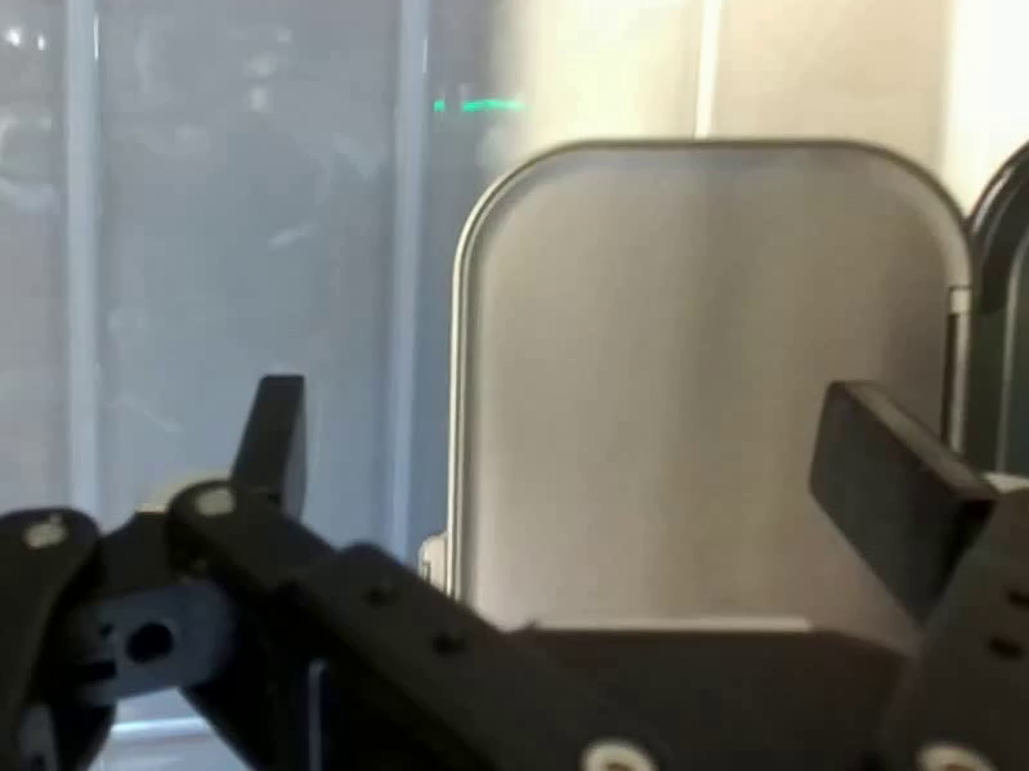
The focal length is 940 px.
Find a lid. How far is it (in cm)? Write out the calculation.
Location: (699, 277)
Opposite edges: (454, 371), (941, 395)
Apparent span = √((941 − 454)² + (395 − 371)²) = 488 px
True span ≈ 10.9 cm
Distance from the camera = focal length × true span ÷ apparent span = 940 × 10.9 ÷ 488 = 21.0 cm
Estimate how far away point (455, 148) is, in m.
0.314
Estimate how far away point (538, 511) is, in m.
0.223
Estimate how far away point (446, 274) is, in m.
0.319
